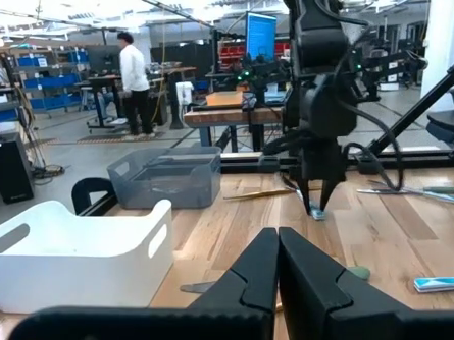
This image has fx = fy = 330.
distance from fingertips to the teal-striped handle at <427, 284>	30.1cm
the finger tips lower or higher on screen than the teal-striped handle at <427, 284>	higher
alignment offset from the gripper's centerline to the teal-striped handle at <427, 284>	right 17.3cm, down 15.6cm
